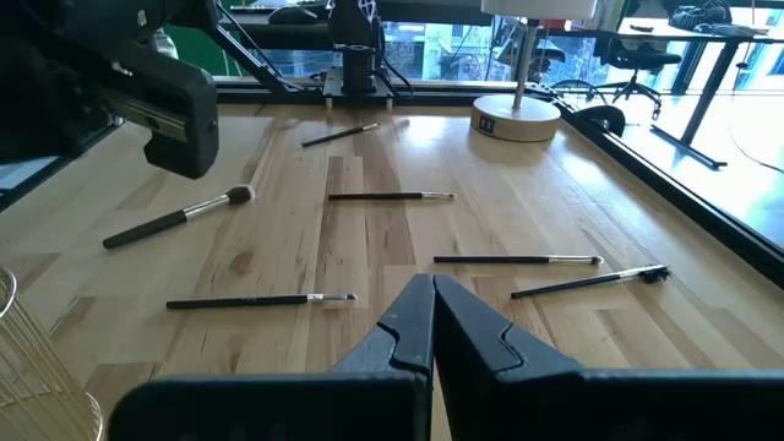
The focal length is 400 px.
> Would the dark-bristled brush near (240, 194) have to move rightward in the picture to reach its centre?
Yes
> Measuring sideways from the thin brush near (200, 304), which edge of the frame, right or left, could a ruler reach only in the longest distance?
Right
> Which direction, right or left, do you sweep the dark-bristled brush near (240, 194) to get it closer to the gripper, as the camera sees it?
Right
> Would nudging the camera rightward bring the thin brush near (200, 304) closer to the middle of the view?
No
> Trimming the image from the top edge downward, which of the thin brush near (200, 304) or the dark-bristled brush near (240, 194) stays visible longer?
The thin brush
